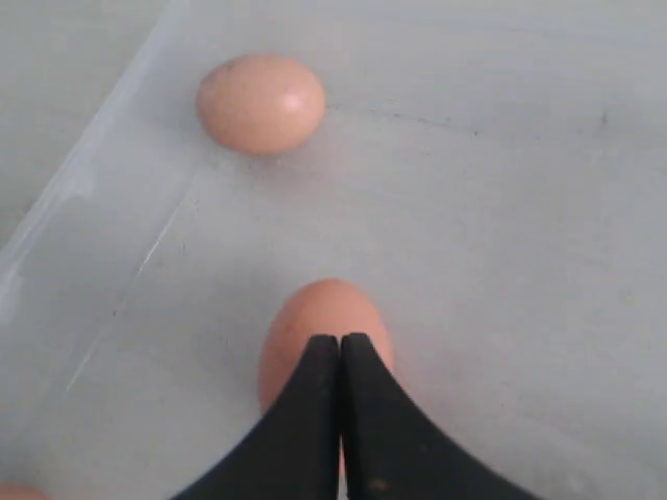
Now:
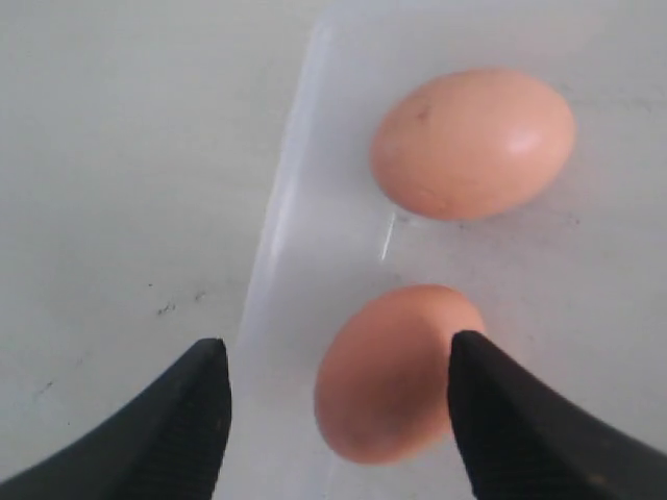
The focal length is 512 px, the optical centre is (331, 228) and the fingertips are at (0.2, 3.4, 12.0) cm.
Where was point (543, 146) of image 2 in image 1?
[300, 106]
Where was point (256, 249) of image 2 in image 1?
[72, 146]
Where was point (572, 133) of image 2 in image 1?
[321, 106]
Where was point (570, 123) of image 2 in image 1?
[321, 98]
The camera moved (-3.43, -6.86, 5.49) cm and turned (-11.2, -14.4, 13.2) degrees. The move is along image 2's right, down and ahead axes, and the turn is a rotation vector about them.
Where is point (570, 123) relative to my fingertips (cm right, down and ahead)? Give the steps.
Match in image 1: (321, 98)
Lens distortion: small
Corrected for the turn = (321, 98) rotated by (11.2, 14.4, -13.2) degrees = (410, -28)
Shift in x = 410 − 570 = -160 px
Pixels from centre = 410 − 331 = 79 px
Depth = (focal length × move right − pixels from centre × move ahead) ÷ shift = (512 × (-3.43) − 79 × 5.49) ÷ (-160) = (-1756.16 − 433.71) ÷ (-160) = -2189.87 ÷ (-160) = 13.7 cm
Right of the camera = (x − centre x) × depth ÷ focal length = (570 − 331) × 13.7 ÷ 512 = 6.4 cm
Down from the camera = (y − centre y) × depth ÷ focal length = (123 − 228) × 13.7 ÷ 512 = -2.8 cm
Offset = (right, down, depth) − fingertips = (6.4, -2.8, 13.7) − (0.2, 3.4, 12.0) = (6.2, -6.2, 1.7) cm
Is that point where the fingertips would close? no
